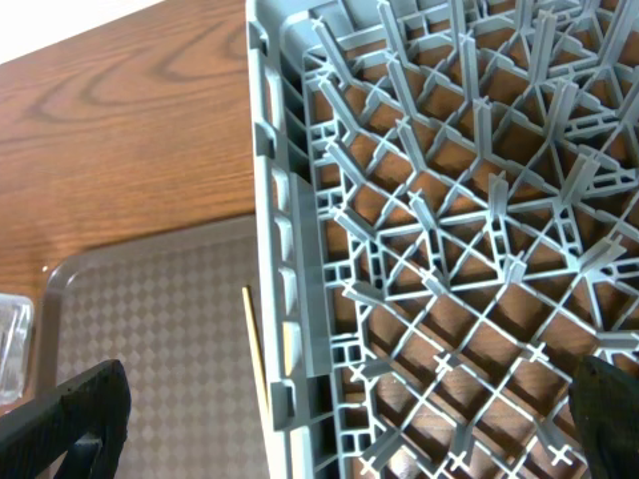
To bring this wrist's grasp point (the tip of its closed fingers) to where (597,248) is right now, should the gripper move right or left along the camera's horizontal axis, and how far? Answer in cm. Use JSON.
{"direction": "right", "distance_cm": 17.8}

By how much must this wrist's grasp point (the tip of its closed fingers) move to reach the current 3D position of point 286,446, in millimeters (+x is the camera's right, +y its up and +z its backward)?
(-27, -94, -176)

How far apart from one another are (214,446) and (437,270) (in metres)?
0.247

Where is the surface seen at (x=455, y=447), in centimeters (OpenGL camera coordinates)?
(9.2, -14.1, -28.5)

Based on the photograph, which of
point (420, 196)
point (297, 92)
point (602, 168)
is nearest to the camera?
point (420, 196)

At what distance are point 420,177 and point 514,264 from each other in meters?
0.110

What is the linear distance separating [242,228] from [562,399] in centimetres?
30.3

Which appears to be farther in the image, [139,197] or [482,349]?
[139,197]

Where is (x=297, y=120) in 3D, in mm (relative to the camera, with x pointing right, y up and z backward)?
(-19, 108, -395)

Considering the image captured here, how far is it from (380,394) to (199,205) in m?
0.260

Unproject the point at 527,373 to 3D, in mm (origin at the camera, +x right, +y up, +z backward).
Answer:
(153, -98, -306)

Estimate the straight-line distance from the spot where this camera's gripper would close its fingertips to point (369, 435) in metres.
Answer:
0.266

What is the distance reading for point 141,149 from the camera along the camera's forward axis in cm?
50.3

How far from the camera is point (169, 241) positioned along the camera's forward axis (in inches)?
17.86

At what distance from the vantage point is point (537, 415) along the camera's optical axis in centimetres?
29.4

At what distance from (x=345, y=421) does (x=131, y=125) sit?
40.6cm

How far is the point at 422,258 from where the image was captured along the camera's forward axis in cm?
34.7

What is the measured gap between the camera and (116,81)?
54.4 centimetres

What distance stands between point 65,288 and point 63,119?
222 mm

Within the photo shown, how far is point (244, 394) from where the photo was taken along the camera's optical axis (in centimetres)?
38.5

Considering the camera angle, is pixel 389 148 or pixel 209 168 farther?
pixel 209 168

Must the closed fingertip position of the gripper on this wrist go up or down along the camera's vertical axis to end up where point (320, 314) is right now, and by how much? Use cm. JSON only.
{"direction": "down", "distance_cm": 2.6}

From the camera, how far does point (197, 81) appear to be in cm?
49.4

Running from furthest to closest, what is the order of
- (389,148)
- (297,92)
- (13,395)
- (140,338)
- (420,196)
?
(13,395) > (140,338) > (297,92) > (389,148) > (420,196)

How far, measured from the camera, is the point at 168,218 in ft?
1.530

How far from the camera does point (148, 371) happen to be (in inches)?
16.89
